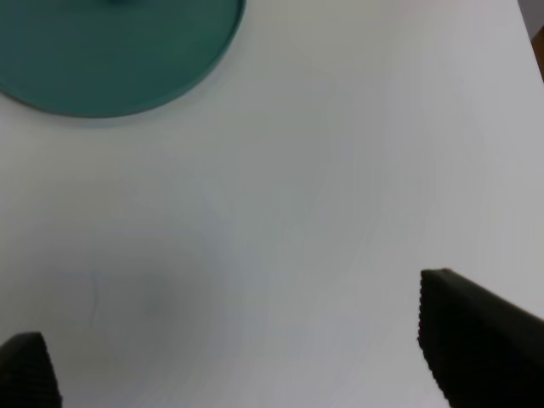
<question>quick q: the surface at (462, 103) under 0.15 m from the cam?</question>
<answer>No</answer>
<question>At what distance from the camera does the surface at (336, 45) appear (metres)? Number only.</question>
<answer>0.363</answer>
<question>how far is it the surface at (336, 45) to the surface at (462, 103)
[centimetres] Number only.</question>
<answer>9.5</answer>
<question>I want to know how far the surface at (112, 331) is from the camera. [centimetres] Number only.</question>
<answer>29.1</answer>
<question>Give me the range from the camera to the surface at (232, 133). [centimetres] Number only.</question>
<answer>33.9</answer>
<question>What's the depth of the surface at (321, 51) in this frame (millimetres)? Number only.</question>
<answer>361</answer>
